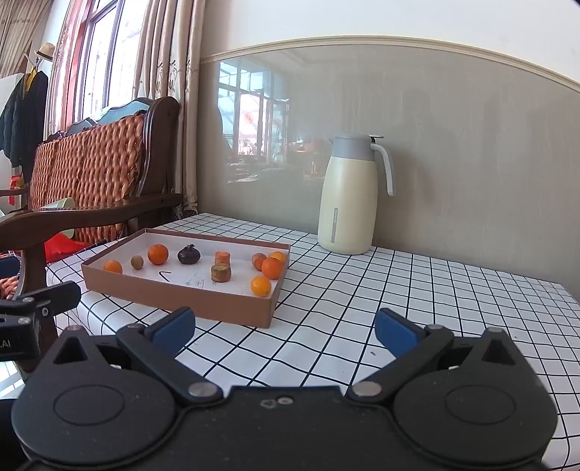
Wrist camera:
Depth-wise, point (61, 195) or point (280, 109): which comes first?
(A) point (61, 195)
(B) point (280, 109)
(B)
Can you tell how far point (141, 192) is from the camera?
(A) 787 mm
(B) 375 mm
(A)
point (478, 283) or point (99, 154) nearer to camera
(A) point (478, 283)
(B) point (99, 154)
(A)
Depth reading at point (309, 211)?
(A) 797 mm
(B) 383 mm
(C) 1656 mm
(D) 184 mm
(A)
